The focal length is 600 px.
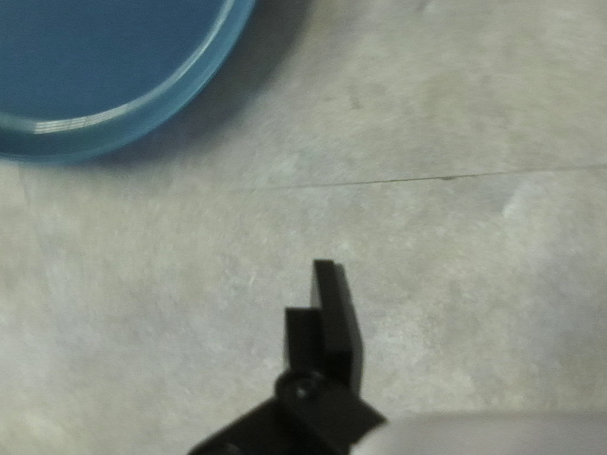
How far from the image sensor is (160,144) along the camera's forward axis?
29.7 cm

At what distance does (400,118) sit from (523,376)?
15.5 cm

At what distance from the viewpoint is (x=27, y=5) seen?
0.274 meters

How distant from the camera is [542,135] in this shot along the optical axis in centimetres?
28.5

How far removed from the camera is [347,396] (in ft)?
0.337

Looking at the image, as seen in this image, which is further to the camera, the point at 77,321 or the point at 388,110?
the point at 77,321

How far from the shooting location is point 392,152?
0.957 ft

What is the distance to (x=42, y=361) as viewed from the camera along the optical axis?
351mm

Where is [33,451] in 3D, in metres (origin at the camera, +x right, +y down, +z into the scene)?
(-0.179, 0.149, 0.378)

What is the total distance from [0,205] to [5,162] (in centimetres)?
4.6

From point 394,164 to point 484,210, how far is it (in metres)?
0.049

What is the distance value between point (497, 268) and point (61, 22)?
0.798 feet

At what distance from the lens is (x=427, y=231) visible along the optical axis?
305 millimetres

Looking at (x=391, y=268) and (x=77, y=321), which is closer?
(x=391, y=268)

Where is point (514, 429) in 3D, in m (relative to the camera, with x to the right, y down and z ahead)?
(0.026, 0.025, 0.078)

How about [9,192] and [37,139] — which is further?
[9,192]

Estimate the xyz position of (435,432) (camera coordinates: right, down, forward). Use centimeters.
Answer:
(1.6, 2.6, 7.7)

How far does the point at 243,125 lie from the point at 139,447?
218 mm

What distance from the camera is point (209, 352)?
1.114 ft

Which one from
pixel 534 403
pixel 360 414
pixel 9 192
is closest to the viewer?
pixel 360 414

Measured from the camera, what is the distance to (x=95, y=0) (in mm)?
272

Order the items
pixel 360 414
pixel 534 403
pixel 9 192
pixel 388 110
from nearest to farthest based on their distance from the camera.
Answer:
pixel 360 414
pixel 388 110
pixel 9 192
pixel 534 403

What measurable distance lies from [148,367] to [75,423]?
0.071m
